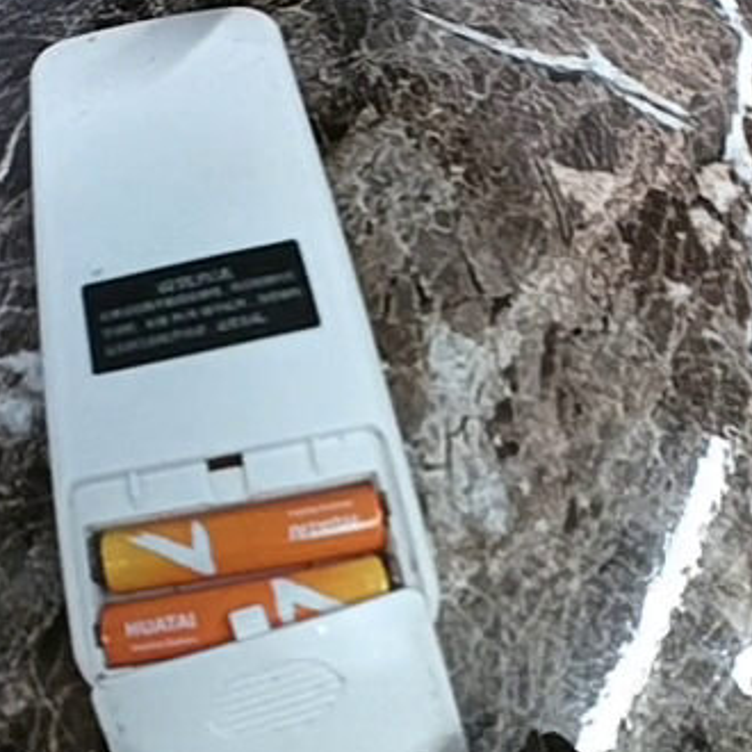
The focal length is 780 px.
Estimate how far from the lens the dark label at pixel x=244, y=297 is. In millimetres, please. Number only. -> 125
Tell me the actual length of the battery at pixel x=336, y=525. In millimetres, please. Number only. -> 43
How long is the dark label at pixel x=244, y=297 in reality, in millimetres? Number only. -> 36
